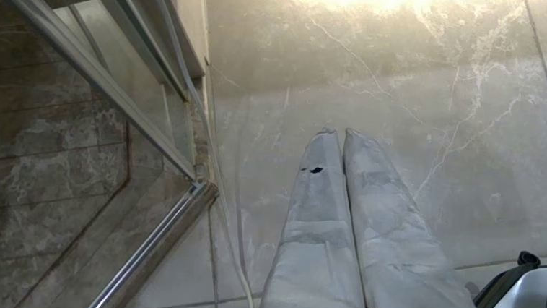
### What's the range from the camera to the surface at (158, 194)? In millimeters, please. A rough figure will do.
701 millimeters

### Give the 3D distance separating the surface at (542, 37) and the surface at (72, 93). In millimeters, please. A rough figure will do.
792 millimeters

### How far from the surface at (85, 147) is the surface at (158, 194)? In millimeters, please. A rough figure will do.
144 millimeters

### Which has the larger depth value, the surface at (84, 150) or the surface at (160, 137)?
the surface at (84, 150)

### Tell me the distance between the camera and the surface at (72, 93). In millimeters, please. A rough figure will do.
771 millimeters

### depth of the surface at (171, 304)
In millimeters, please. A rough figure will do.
680 millimeters

